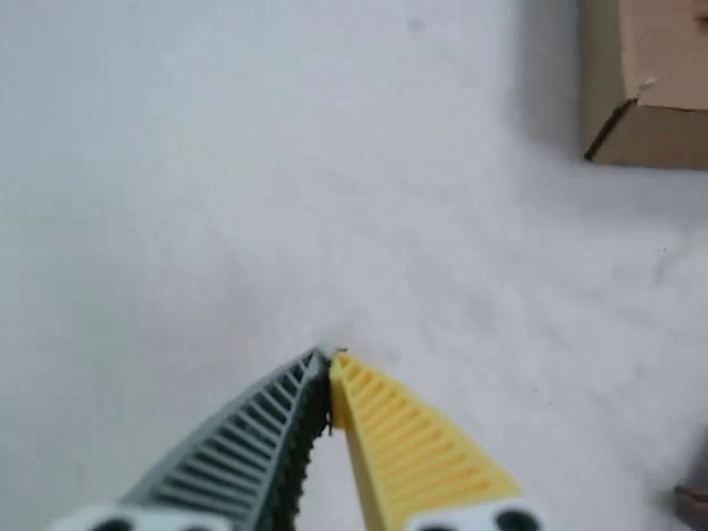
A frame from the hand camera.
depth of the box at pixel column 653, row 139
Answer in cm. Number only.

18.9

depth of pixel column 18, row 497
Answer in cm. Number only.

20.5

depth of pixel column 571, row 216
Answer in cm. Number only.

20.9

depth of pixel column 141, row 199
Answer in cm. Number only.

24.1

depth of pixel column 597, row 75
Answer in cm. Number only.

20.9

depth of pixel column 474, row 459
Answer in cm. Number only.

8.9

